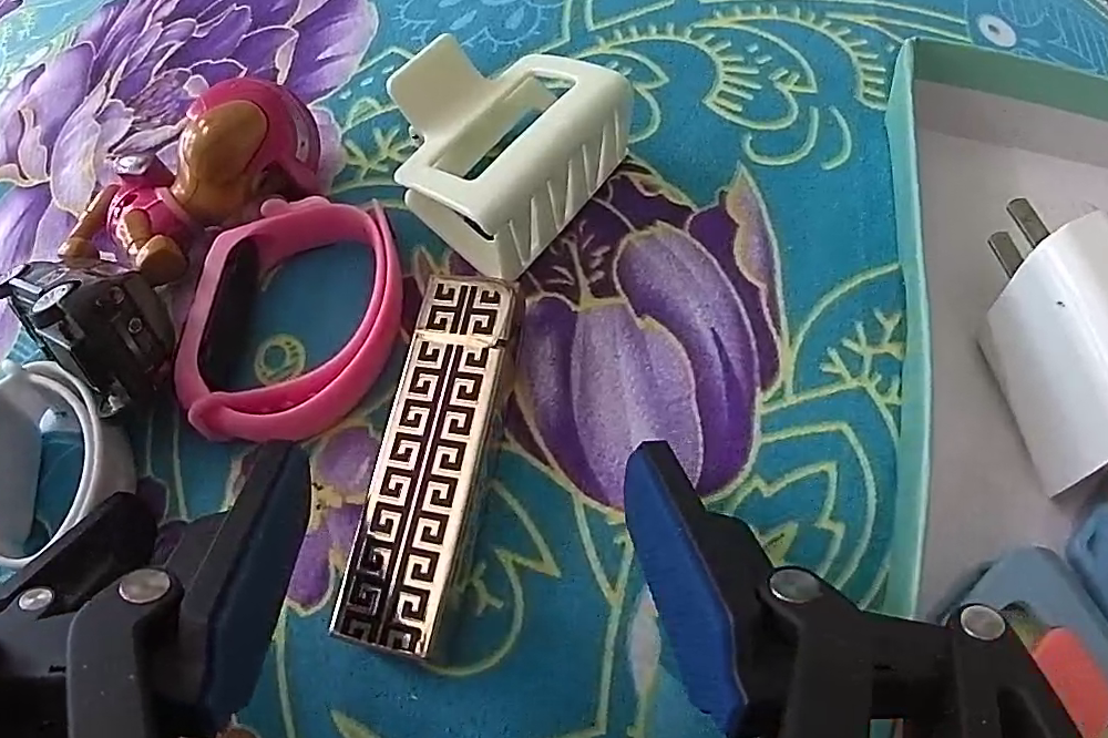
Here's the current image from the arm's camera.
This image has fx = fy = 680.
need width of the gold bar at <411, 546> 2.2 cm
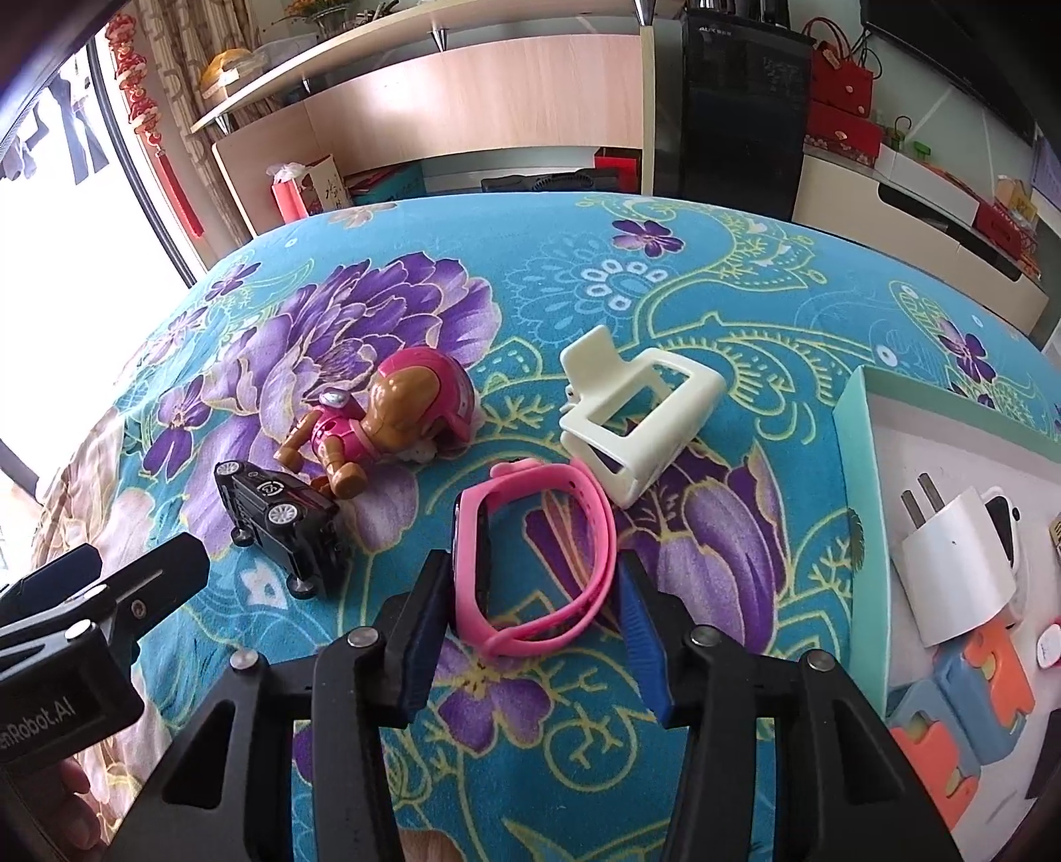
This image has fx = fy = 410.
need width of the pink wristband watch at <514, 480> 4.8 cm
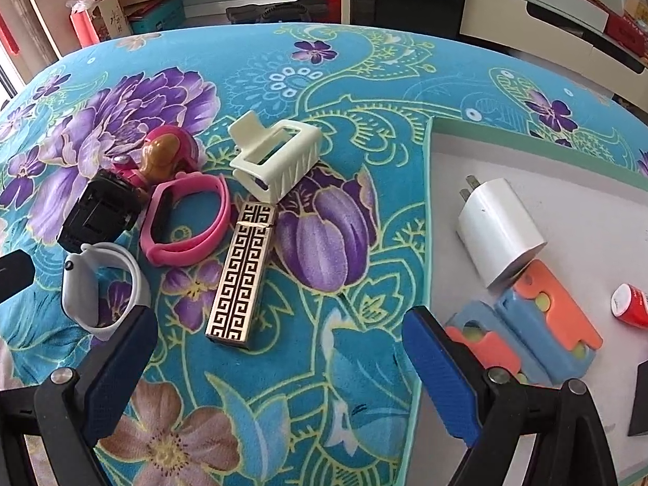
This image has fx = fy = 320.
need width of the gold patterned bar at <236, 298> 2.1 cm
